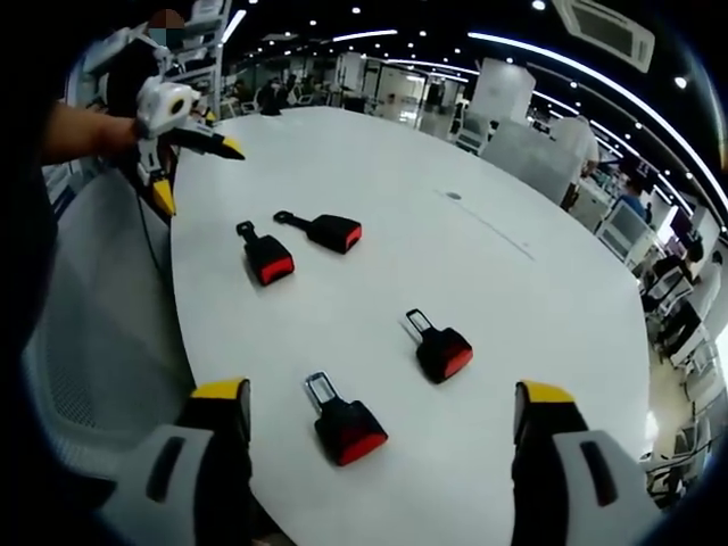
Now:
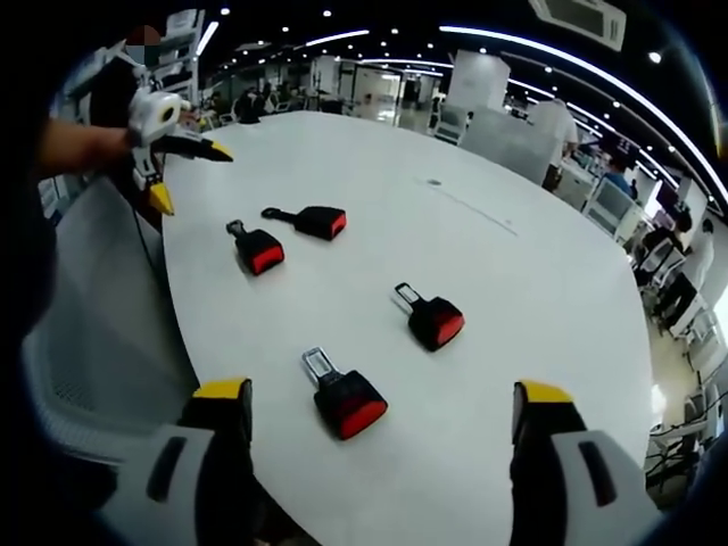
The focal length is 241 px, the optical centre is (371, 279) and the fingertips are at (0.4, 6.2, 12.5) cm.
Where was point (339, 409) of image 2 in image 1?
[339, 438]
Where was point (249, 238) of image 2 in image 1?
[259, 244]
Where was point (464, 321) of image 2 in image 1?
[472, 355]
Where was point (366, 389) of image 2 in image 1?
[368, 420]
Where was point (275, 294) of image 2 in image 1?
[283, 307]
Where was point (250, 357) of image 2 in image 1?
[255, 371]
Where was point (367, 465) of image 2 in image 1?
[365, 491]
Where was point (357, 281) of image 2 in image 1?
[368, 301]
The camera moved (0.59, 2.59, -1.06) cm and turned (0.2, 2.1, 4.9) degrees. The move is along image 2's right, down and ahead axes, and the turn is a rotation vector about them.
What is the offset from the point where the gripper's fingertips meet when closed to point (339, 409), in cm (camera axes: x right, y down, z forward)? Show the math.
Same point in image 1: (339, 438)
Lens distortion: too large to triangulate
Depth by eye ≈ 16.9 cm
Right of the camera ≈ -2.6 cm
Down from the camera ≈ 10.3 cm
From the fingertips = (right, down, depth) − fingertips = (-2.6, 10.3, 16.9) − (0.4, 6.2, 12.5) = (-3.0, 4.1, 4.4) cm
If I closed now, would that point be between the fingertips? no
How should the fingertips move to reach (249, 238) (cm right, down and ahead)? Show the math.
Same point in image 1: (259, 244)
Lens distortion: too large to triangulate
Depth by eye ≈ 29.5 cm
Right of the camera ≈ -16.6 cm
Down from the camera ≈ -5.6 cm
From the fingertips = (right, down, depth) − fingertips = (-16.6, -5.6, 29.5) − (0.4, 6.2, 12.5) = (-17.0, -11.8, 17.0) cm
If I closed now, would that point be between the fingertips? no
